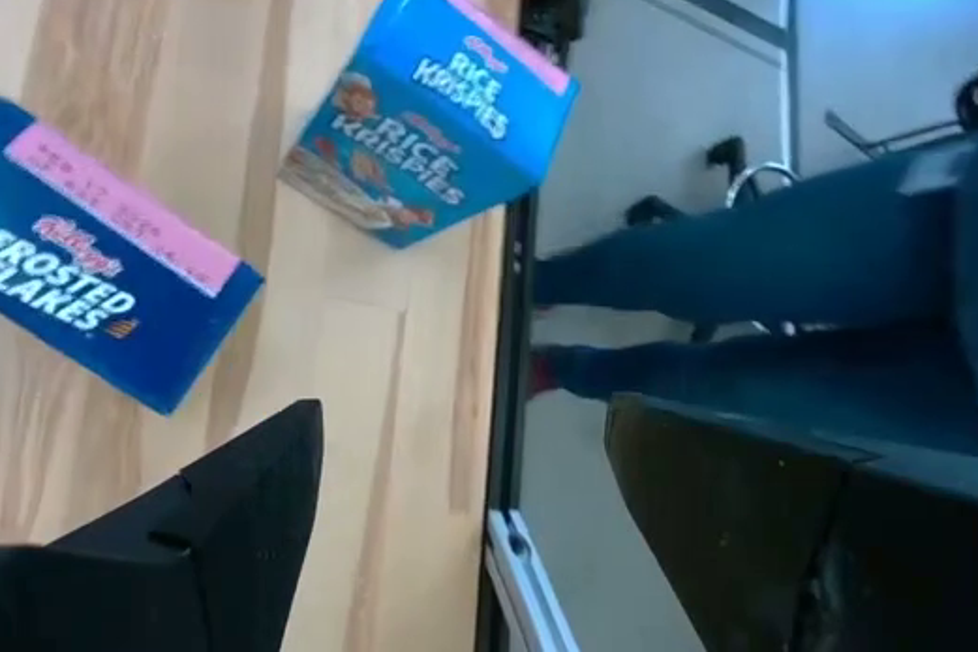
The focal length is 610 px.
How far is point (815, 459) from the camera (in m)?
0.067
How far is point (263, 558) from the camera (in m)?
0.076
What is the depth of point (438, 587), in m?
0.315
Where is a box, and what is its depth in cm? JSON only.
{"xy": [425, 147], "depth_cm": 20.8}
